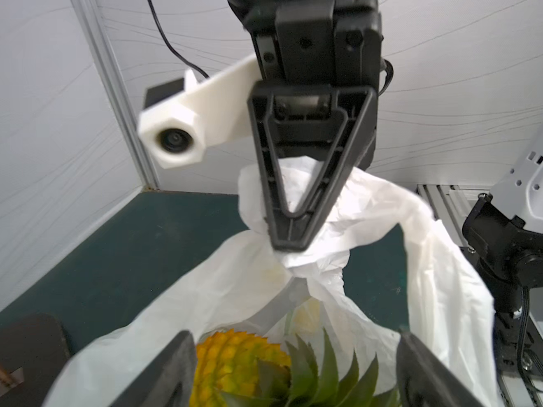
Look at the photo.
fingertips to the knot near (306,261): 0.03 metres
